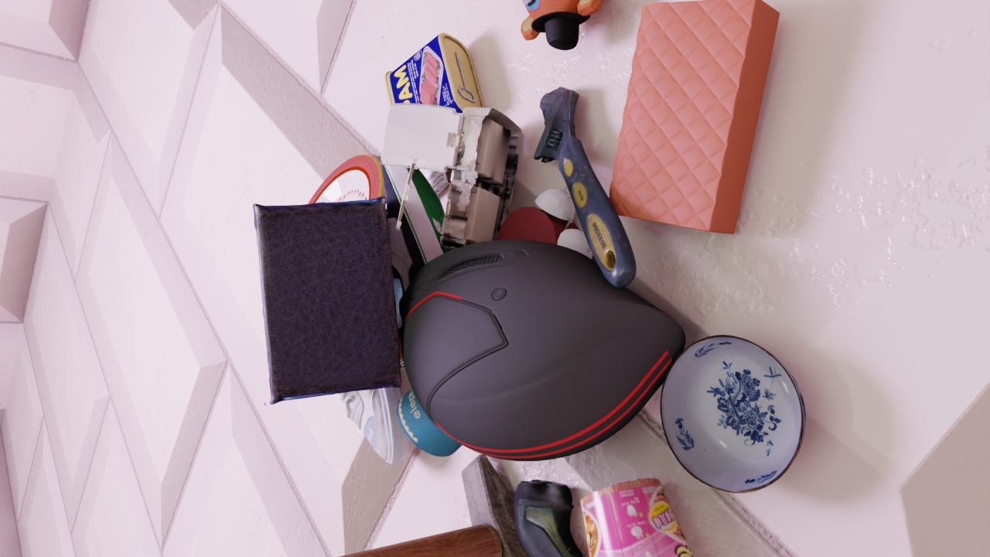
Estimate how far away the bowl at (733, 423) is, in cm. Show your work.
Edge pixels: (732, 335), (732, 492)
Real span ~ 11.9 cm
Span in the image = 492 - 335 = 157 px
Focal length ~ 710 px
Distance from the camera = focal length * real span / span in the image = 710 * 11.9 / 157 = 53.8 cm
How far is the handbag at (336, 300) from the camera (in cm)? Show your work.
Edge pixels: (320, 203), (337, 393)
Real span ~ 19.0 cm
Span in the image = sqrt((337 - 320)**2 + (393 - 203)**2) = 191 px
Distance from the camera = focal length * real span / span in the image = 710 * 19.0 / 191 = 70.6 cm
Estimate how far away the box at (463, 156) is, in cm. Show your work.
Edge pixels: (451, 109), (451, 247)
Real span ~ 13.5 cm
Span in the image = 247 - 109 = 138 px
Distance from the camera = focal length * real span / span in the image = 710 * 13.5 / 138 = 69.5 cm
